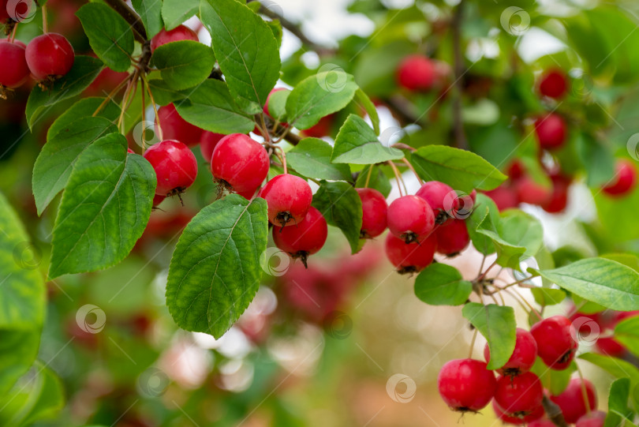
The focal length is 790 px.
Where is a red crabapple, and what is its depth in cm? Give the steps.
Pixel: (239, 162)
Edges: (218, 142), (260, 183)
Apparent span = √((260 − 218)² + (183 − 142)²) = 59 px
Real span ≈ 2.3 cm
Depth = focal length × real span / apparent span = 790 × 2.3 / 59 = 30.8 cm
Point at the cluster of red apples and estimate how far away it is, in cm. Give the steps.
Pixel: (522, 382)
Edges: (437, 383), (590, 382)
Apparent span = √((590 − 437)² + (383 − 382)²) = 153 px
Real span ≈ 6.8 cm
Depth = focal length × real span / apparent span = 790 × 6.8 / 153 = 35.1 cm
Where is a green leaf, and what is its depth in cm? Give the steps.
Pixel: (102, 207)
Edges: (72, 272), (125, 138)
Apparent span = √((125 − 72)² + (272 − 138)²) = 144 px
Real span ≈ 5.3 cm
Depth = focal length × real span / apparent span = 790 × 5.3 / 144 = 29.1 cm
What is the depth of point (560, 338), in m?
0.350
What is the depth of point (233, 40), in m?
0.318
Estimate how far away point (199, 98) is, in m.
0.329
